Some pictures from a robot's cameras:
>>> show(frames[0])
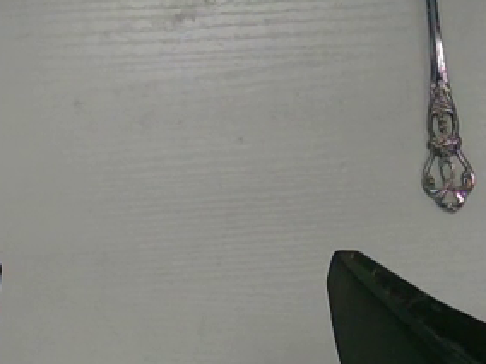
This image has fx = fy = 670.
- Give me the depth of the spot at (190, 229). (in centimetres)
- approximately 29.3 cm
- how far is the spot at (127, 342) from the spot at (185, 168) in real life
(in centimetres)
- approximately 8.3 cm
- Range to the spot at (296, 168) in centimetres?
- approximately 28.7 cm
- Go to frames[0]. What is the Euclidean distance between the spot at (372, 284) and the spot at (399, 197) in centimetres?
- approximately 16.7 cm
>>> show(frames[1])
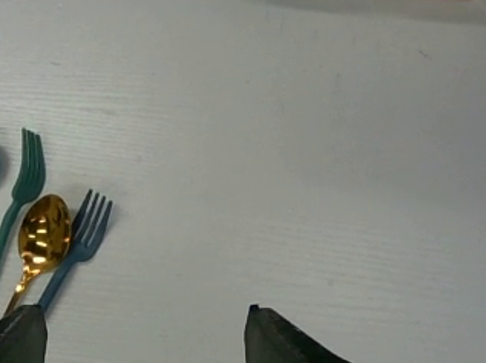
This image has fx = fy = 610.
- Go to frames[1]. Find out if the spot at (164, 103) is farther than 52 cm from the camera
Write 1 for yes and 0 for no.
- 0
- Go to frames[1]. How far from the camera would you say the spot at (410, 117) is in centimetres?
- approximately 39.7 cm
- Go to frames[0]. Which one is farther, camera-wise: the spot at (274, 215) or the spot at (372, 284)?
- the spot at (274, 215)
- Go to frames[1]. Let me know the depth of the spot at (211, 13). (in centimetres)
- approximately 40.3 cm
